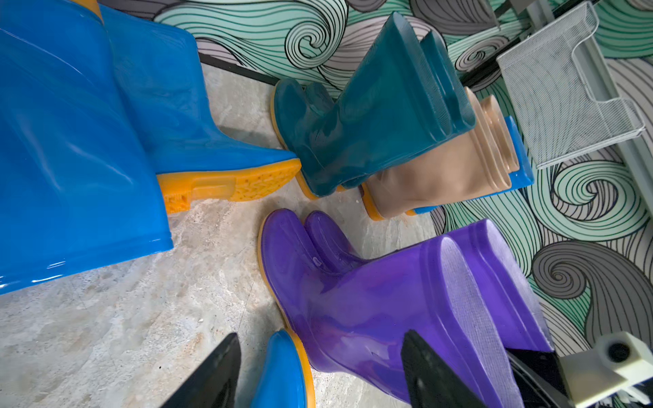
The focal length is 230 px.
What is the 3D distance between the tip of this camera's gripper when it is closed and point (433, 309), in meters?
0.123

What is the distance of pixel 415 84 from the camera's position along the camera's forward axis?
27.8 centimetres

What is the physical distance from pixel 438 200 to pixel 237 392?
43.5 cm

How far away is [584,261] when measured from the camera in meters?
0.530

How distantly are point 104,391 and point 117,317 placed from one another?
0.067m

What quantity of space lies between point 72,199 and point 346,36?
20.22 inches

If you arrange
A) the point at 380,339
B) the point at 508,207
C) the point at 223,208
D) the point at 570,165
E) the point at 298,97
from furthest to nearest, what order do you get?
the point at 508,207, the point at 570,165, the point at 298,97, the point at 223,208, the point at 380,339

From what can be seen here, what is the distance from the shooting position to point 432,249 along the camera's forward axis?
18.9 centimetres

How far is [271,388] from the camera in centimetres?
27.7

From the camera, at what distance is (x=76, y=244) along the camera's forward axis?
0.730 feet

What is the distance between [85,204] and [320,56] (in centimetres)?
48.5

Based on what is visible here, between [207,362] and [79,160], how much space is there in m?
0.256

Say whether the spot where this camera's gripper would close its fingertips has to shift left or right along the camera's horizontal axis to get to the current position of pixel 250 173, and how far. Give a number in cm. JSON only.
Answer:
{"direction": "left", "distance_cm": 9.9}

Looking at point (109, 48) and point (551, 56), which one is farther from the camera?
point (551, 56)

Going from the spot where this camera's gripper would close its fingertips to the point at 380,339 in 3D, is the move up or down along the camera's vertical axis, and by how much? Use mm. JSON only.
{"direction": "down", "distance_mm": 69}

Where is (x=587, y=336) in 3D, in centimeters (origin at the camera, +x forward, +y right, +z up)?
(53.5, 62.2, -28.0)

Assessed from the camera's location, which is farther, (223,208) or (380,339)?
(223,208)

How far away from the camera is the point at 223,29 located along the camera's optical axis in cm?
41.3

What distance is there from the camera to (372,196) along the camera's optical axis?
53.4 cm

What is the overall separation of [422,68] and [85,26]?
1.199ft

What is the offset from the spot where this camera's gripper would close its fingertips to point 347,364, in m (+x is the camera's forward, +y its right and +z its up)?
(0.183, 0.031, -0.127)

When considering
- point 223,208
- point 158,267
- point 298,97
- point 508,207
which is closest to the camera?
point 158,267

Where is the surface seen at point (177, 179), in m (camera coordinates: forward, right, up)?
(0.275, -0.174, 0.033)

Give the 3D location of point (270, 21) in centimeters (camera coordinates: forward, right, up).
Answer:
(42.1, -9.5, 32.3)

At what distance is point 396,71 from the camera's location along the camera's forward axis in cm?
29.1

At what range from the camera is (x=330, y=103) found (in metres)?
0.482

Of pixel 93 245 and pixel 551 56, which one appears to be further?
pixel 551 56
